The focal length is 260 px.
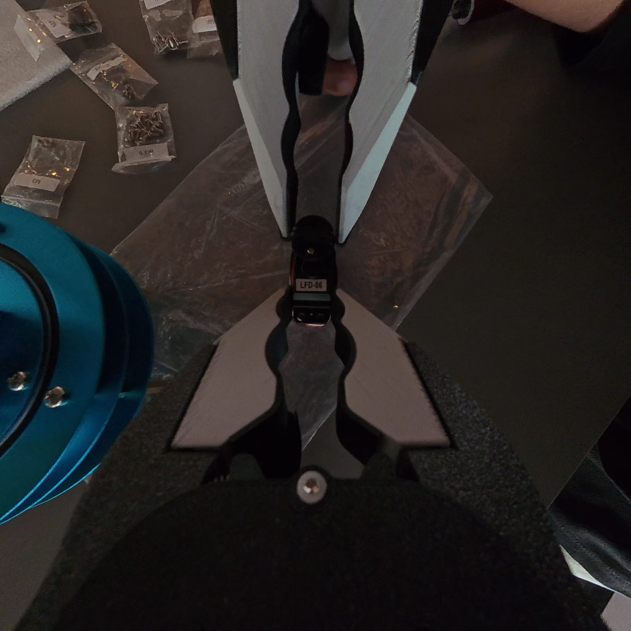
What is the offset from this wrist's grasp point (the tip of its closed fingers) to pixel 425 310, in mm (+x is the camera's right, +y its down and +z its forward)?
(70, 11, 15)

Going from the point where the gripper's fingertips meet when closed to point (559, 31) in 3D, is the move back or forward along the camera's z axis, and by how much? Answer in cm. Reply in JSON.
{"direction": "forward", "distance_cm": 4.6}

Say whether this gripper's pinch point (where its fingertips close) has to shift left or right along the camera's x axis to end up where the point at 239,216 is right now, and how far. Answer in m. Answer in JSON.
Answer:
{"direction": "left", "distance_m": 0.052}

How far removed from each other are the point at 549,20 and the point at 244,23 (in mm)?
246

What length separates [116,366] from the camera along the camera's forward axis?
0.326 ft

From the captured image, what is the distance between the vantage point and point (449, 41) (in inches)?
8.19

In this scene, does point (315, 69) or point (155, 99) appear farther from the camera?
point (155, 99)

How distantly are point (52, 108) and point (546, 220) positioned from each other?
36.6cm

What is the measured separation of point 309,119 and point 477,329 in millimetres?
189

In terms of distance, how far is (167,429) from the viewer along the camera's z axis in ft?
0.22

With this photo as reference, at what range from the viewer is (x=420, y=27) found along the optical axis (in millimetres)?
93

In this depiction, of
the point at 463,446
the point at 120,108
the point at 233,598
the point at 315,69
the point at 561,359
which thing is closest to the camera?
the point at 233,598

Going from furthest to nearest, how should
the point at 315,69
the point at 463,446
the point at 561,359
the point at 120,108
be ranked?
the point at 120,108
the point at 561,359
the point at 315,69
the point at 463,446

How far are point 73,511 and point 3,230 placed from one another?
15.0 cm

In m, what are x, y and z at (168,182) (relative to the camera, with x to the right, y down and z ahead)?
(-0.104, -0.094, 0.187)

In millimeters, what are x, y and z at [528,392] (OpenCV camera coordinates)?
(127, 46, 158)

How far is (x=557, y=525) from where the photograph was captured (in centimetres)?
24.2

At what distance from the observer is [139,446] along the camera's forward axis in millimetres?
62

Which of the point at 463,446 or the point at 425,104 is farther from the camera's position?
the point at 425,104

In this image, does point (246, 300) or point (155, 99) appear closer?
point (246, 300)

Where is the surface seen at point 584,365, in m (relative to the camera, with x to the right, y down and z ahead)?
(0.163, 0.030, 0.161)

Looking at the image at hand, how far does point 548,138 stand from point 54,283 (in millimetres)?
302

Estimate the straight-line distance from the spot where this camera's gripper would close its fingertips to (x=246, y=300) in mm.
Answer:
48

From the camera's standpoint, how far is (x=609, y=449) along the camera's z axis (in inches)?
6.85

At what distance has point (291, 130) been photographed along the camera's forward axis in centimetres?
11.5

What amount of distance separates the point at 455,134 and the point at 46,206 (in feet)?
0.96

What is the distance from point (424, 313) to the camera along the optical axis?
16.8cm
